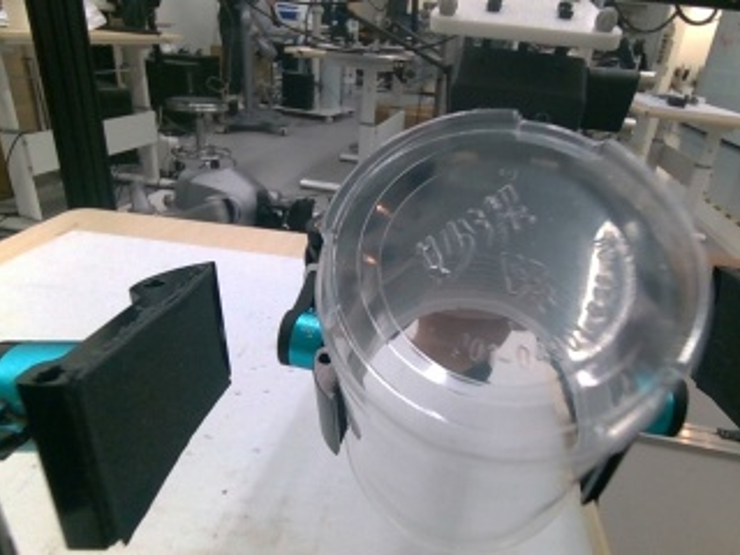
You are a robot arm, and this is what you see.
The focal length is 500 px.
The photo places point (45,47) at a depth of 115cm.
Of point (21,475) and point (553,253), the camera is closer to point (553,253).
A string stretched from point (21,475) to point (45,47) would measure 118cm.
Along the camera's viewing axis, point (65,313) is 43cm out.
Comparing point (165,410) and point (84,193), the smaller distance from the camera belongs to point (165,410).
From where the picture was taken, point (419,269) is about 11cm away.
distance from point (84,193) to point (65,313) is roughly 101cm
